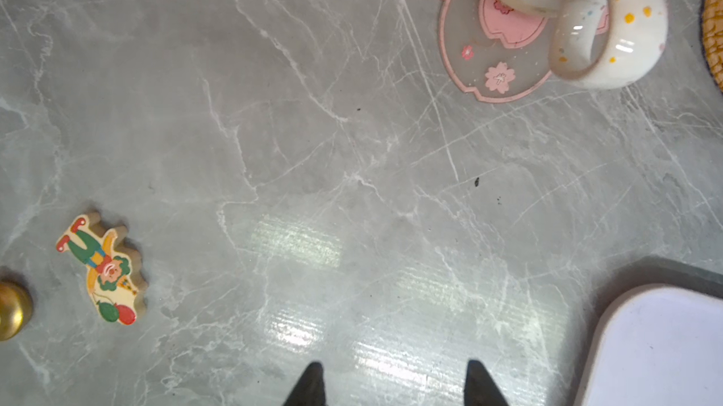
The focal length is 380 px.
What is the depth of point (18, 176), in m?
0.201
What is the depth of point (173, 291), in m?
0.205
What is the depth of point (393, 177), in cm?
20.4
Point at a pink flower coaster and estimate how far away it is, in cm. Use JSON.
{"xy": [494, 41], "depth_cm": 19.9}
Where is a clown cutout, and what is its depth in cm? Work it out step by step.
Position in the image: (115, 284)
Endpoints: (77, 218), (140, 314)
Span in the image = √((140 - 77)² + (314 - 218)²) = 115 px
Real span ≈ 5.6 cm
Distance = focal length × real span / span in the image = 380 × 5.6 / 115 = 18.5 cm
